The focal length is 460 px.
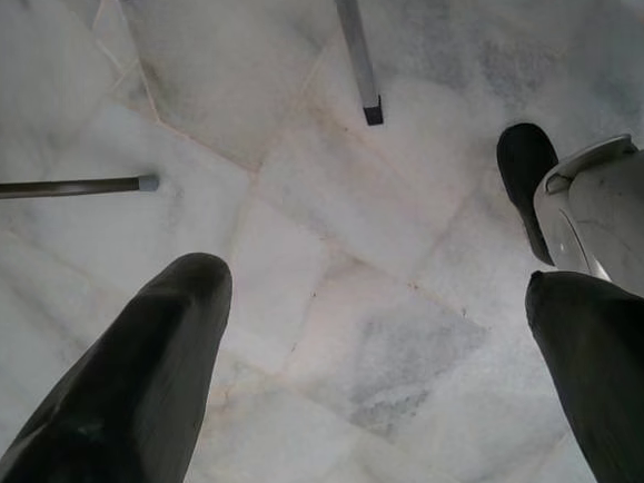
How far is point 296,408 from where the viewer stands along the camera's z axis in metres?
0.740

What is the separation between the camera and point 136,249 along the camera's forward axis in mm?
726

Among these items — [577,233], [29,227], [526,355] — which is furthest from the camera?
[29,227]

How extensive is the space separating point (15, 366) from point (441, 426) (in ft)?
2.563

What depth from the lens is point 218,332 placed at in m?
0.095

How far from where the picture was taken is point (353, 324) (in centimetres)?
68.2

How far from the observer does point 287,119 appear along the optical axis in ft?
2.053

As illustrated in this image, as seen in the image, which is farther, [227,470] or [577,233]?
[227,470]

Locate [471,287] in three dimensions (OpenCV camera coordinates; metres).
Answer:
(0.214, 0.067, 0.633)

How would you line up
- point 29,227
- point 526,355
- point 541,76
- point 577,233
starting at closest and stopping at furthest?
point 577,233
point 541,76
point 526,355
point 29,227

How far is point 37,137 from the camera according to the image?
71.3 cm

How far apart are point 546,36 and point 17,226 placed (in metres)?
0.849

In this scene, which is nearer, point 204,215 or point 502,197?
point 502,197

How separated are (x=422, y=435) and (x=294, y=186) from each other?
437mm

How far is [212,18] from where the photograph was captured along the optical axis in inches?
24.12

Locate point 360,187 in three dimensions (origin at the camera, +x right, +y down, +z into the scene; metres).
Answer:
(0.057, -0.075, 0.629)

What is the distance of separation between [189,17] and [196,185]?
0.232 meters

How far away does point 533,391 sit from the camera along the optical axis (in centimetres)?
65.0

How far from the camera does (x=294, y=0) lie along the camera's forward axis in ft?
1.920

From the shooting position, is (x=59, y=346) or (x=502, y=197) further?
(x=59, y=346)

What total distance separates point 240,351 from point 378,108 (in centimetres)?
43.2

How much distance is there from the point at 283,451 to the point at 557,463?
0.435 metres

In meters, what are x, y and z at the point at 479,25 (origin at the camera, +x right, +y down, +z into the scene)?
(0.198, -0.270, 0.547)
